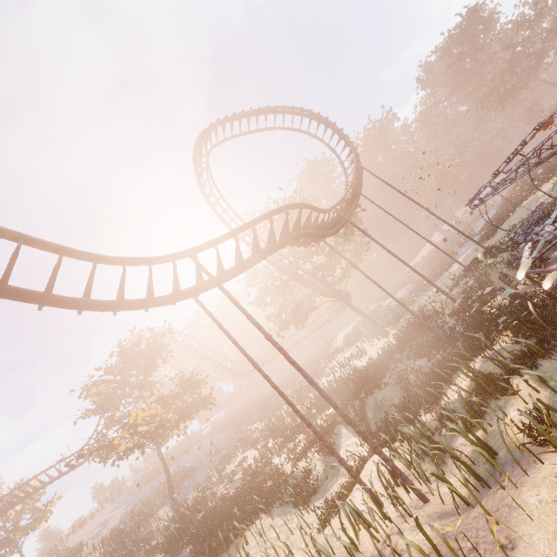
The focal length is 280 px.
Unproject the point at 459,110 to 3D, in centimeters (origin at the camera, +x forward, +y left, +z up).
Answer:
(7475, -4847, 4497)

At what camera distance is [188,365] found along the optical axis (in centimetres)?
6350

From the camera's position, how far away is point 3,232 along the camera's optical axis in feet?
21.7

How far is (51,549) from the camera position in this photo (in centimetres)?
3675

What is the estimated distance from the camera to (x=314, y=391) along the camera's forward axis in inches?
1079

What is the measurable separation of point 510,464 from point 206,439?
49282mm

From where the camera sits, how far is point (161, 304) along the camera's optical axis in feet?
29.9

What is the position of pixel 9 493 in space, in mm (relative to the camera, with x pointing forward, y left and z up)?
(29766, 28789, -23022)

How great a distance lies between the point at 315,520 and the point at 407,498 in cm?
609

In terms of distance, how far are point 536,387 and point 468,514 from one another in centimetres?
363

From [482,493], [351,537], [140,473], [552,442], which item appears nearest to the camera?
[552,442]

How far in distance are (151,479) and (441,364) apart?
50.9m

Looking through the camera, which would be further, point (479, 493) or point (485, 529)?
point (479, 493)

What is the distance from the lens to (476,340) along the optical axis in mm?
11539

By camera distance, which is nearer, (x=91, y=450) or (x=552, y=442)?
(x=552, y=442)

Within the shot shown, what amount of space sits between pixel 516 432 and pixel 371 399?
9.51 m

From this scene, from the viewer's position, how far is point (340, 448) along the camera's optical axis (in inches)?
584

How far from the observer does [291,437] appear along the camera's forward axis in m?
21.6

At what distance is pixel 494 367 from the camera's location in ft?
30.4

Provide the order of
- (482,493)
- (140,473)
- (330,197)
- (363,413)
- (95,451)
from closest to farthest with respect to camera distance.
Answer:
(482,493), (363,413), (95,451), (140,473), (330,197)

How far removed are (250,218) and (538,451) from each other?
32708 millimetres

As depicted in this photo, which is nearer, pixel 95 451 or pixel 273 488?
pixel 273 488

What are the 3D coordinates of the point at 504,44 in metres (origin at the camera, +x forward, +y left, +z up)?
(53.50, -43.39, 44.89)
